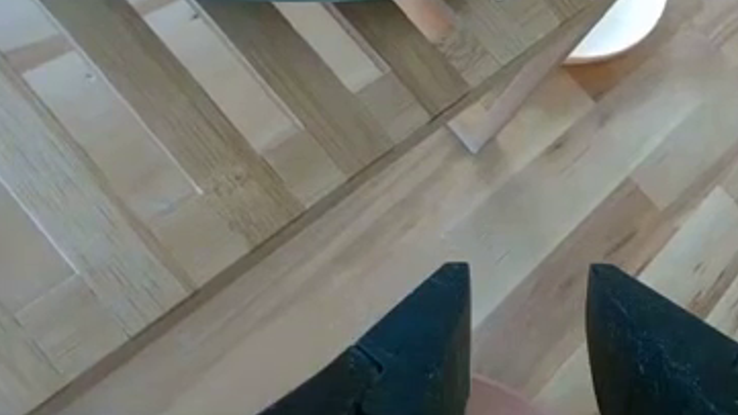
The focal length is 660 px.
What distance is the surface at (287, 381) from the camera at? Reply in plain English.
The camera is 11.9 inches from the surface at (287, 381).
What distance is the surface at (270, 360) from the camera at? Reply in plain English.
The camera is 11.9 inches from the surface at (270, 360).
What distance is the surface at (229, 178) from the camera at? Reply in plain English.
The camera is 5.9 inches from the surface at (229, 178).
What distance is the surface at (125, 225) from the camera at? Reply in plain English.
The camera is 5.5 inches from the surface at (125, 225).
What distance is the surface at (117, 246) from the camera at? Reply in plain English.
The camera is 5.5 inches from the surface at (117, 246).
